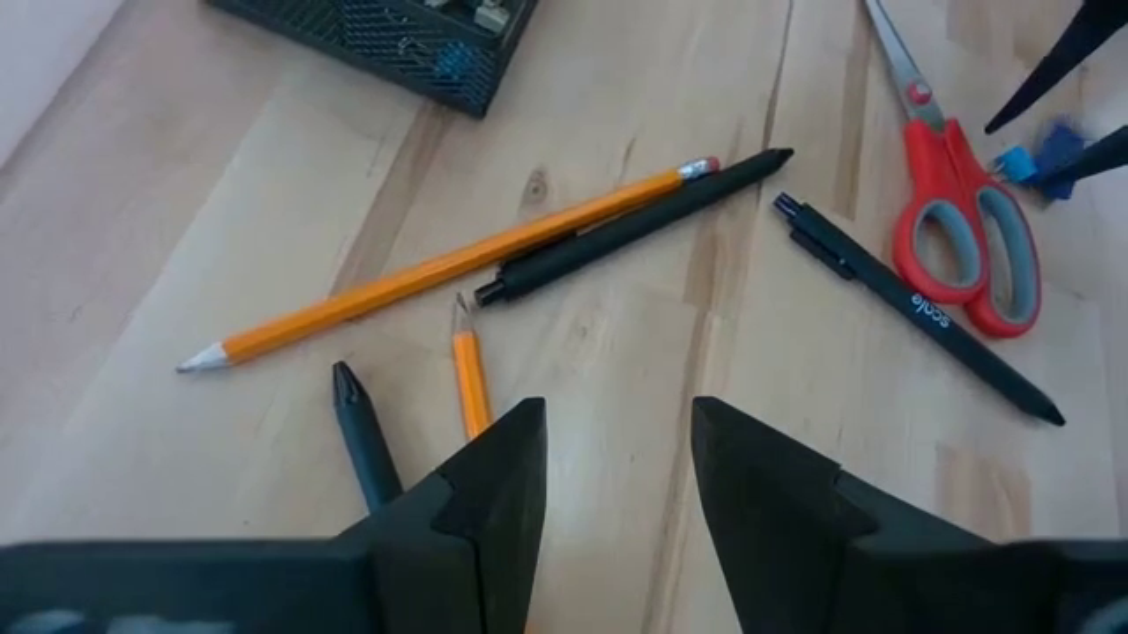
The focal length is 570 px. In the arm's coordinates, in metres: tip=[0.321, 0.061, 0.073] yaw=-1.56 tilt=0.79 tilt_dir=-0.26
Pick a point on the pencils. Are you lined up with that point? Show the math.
Pencils: pixel (441, 270)
Where the gripper would land if lowered straight down: (547, 474)
Error right in the picture ≈ -0.036 m
Error up in the picture ≈ 0.057 m
Picture right, in the arm's axes = (cos(yaw), sin(yaw)) = (cos(-1.56), sin(-1.56)) = (0.011, -1.000)
Picture up, in the arm's axes = (-sin(yaw), cos(yaw)) = (1.000, 0.011)
Move = error right × picture right + error up × picture up = -0.036 × (0.011, -1.000) + 0.057 × (1.000, 0.011) = (0.057, 0.037) m
Target = tip + move = (0.321, 0.061) + (0.057, 0.037) = (0.378, 0.098) m
Length of the move = √(0.057² + 0.037²) = 0.068 m
Lined up (within 0.02 m)? 0.068 ≥ 0.02, so no
